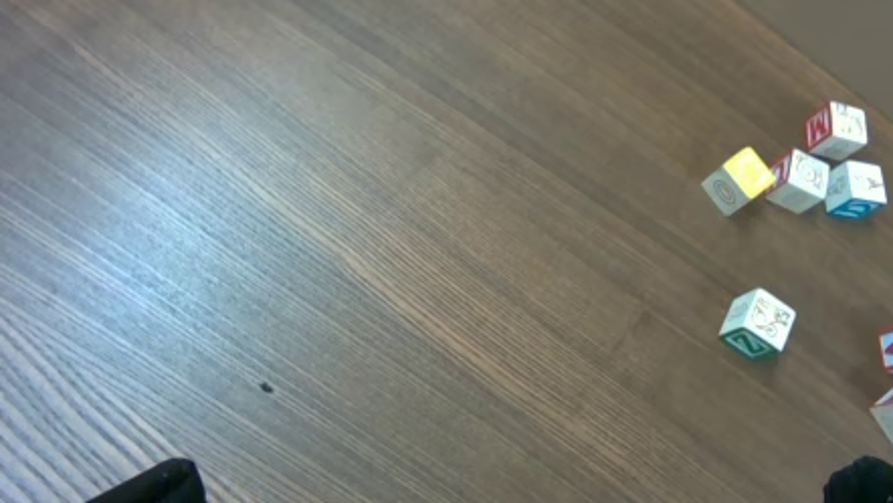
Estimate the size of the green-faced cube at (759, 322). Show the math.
Physical size ≈ 4.1 cm
Opposite edges: (744, 353), (773, 295)
Apparent size = √((773 - 744)² + (353 - 295)²) = 65 px
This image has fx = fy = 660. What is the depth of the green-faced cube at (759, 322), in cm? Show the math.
Depth = focal length × physical size / apparent size = 660 × 4.1 / 65 = 41.6 cm
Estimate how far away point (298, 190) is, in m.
0.382
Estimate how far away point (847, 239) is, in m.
0.486
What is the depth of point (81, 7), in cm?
38.4
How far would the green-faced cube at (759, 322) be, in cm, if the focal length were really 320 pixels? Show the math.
Depth = focal length × physical size / apparent size = 320 × 4.1 / 65 = 20.2 cm
